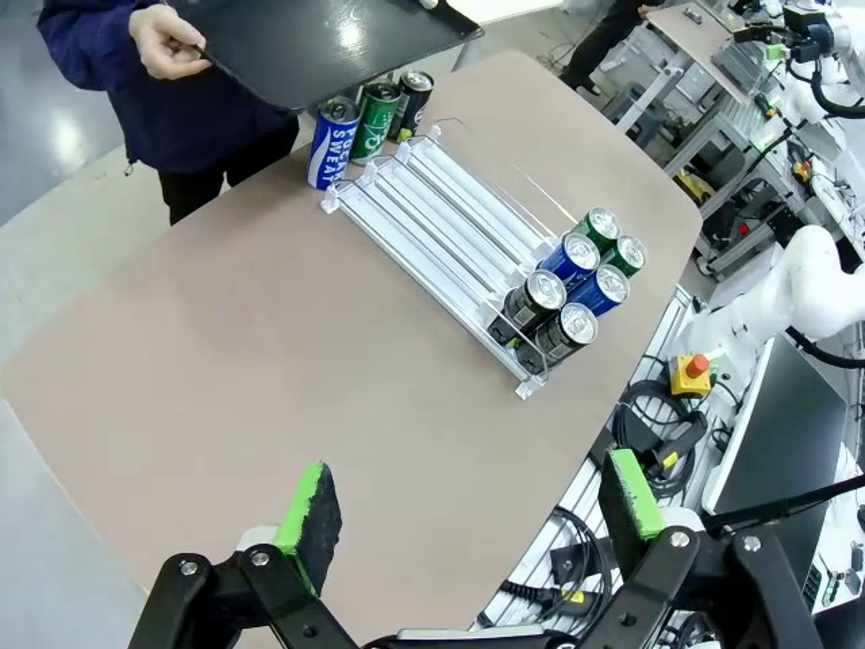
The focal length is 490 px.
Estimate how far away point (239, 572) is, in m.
0.094
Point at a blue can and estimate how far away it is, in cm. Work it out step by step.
Location: (604, 290)
Edge pixels: (587, 278), (614, 308)
Size in the image = sqrt((614 - 587)**2 + (308 - 278)**2) = 40 px
True size ~ 4.8 cm
Distance = focal length * true size / size in the image = 490 * 4.8 / 40 = 58.8 cm
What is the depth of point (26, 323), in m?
1.204
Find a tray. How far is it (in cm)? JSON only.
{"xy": [295, 50], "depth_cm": 50.4}
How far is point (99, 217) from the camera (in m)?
1.437
